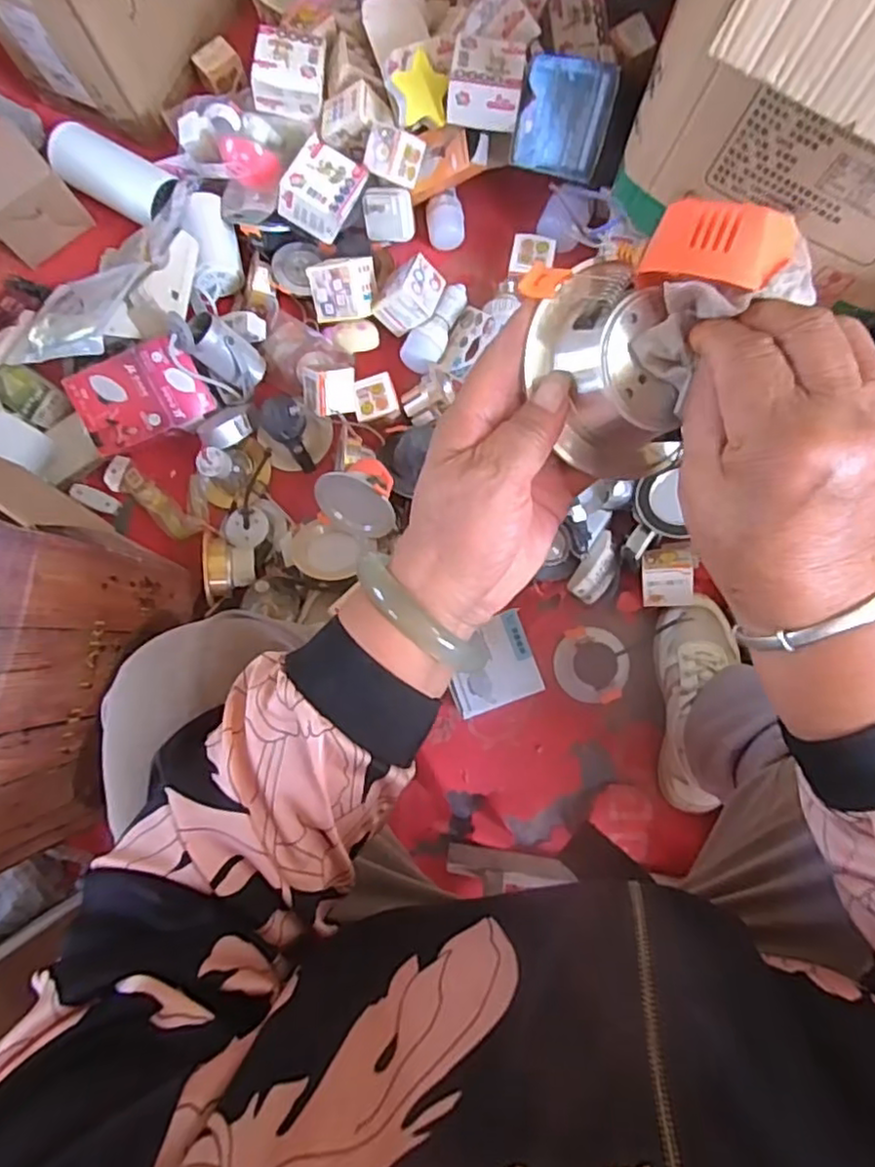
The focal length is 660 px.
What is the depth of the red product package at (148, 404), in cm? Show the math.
Opposite edges: (83, 424), (198, 372)
Physical size ≈ 15.8 cm
Size in pixels = sqrt((198 - 83)^2 + (424 - 372)^2) = 126 px
Distance = focal length * physical size / size in pixels = 660 * 15.8 / 126 = 82.8 cm
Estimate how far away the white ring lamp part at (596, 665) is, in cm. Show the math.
Opposite edges: (552, 664), (630, 664)
Physical size ≈ 9.4 cm
Size in pixels = 630 - 552 = 78 px
Distance = focal length * physical size / size in pixels = 660 * 9.4 / 78 = 79.5 cm
